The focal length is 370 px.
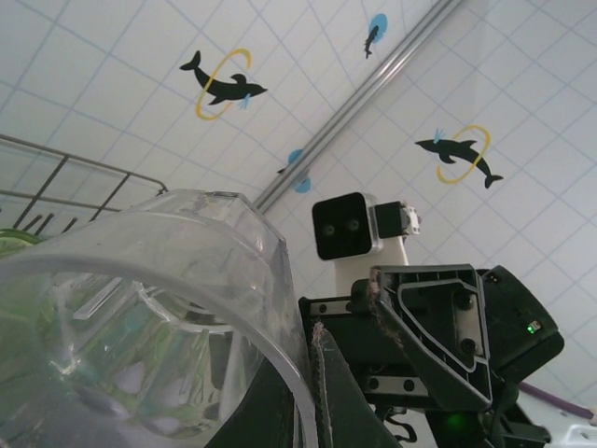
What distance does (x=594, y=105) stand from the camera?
691 mm

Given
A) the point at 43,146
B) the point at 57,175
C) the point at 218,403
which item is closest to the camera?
the point at 218,403

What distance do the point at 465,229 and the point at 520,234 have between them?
9.9cm

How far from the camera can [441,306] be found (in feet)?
0.569

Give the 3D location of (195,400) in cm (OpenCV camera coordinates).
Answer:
(-3.5, 6.1, 12.6)

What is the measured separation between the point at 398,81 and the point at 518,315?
719mm

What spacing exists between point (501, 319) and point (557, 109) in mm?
671

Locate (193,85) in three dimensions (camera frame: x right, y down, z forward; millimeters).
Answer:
(-153, -207, 537)

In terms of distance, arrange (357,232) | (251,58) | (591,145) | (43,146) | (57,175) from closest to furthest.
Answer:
1. (357,232)
2. (43,146)
3. (57,175)
4. (251,58)
5. (591,145)

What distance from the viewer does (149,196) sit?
65.1 cm

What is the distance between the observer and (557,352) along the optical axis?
24.1 cm

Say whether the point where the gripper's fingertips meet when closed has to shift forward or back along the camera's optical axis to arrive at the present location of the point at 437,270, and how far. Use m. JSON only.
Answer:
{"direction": "forward", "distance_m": 0.064}

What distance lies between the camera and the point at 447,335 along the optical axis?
0.168 meters

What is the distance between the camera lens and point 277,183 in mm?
898

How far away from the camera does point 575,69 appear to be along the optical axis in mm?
708

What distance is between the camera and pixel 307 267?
0.878 m

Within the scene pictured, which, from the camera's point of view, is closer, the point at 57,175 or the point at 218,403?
the point at 218,403

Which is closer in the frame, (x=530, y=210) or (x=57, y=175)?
(x=57, y=175)

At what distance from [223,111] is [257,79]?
0.079 m

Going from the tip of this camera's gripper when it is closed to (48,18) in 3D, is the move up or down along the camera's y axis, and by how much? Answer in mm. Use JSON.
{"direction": "up", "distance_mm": 240}

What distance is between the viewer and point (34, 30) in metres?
0.361

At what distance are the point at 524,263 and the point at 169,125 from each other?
0.700 meters

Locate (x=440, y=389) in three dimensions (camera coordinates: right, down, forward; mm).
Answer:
(59, 67, 149)

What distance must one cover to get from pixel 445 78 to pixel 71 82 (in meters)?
0.716

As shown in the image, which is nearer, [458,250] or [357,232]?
[357,232]

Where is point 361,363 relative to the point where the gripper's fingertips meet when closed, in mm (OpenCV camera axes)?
(36, 47, 116)

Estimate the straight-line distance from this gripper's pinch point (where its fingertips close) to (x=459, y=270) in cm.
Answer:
10.6
